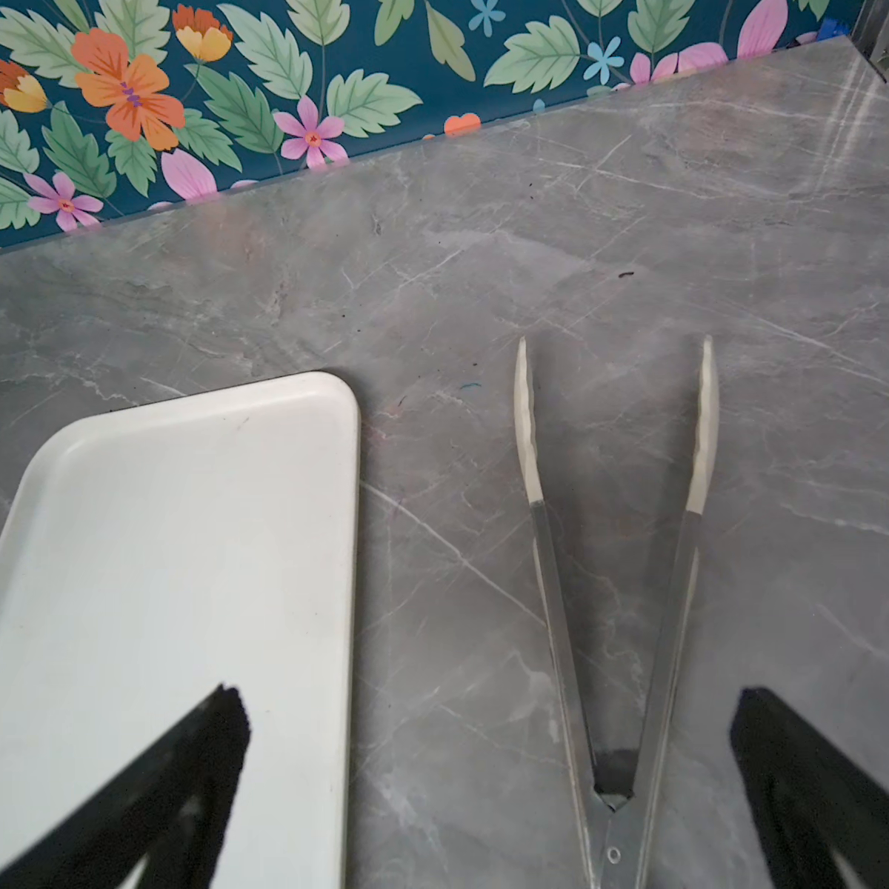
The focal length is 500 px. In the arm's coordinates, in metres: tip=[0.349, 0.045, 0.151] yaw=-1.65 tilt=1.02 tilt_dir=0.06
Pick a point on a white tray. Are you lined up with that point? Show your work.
White tray: at (169, 578)
Going straight down, the gripper lands at: (551, 732)
Offset right in the image ≈ -0.203 m
Offset up in the image ≈ 0.069 m
Image right, in the arm's axes = (cos(yaw), sin(yaw)) = (cos(-1.65), sin(-1.65)) = (-0.079, -0.997)
Image up, in the arm's axes = (-sin(yaw), cos(yaw)) = (0.997, -0.079)
Move = offset right × image right + offset up × image up = -0.203 × (-0.079, -0.997) + 0.069 × (0.997, -0.079) = (0.085, 0.197) m
Goal = tip + move = (0.349, 0.045) + (0.085, 0.197) = (0.434, 0.242) m
Distance to move = √(0.085² + 0.197²) = 0.215 m
Lined up (within 0.02 m)? 0.215 ≥ 0.02, so no
